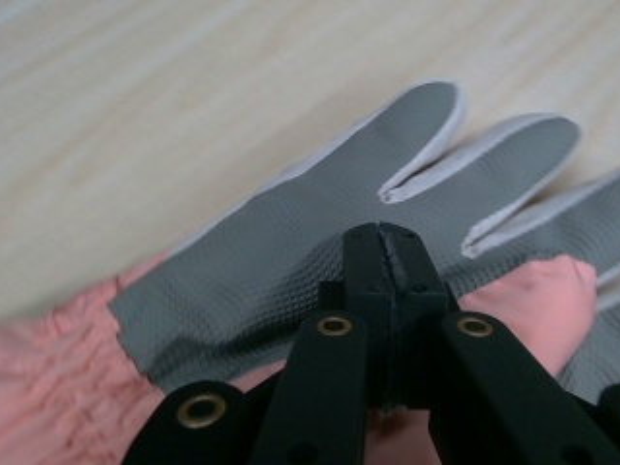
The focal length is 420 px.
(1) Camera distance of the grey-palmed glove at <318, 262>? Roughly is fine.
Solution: ~0.12 m
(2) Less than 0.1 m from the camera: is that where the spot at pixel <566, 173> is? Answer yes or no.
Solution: no
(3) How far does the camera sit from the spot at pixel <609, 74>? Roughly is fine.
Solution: ~0.16 m
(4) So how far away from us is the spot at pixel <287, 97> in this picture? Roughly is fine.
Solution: ~0.17 m
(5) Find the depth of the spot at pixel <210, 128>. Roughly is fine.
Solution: ~0.17 m
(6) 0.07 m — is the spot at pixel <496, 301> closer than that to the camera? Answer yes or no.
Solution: no
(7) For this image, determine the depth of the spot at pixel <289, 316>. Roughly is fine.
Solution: ~0.12 m
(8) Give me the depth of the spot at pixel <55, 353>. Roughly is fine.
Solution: ~0.12 m
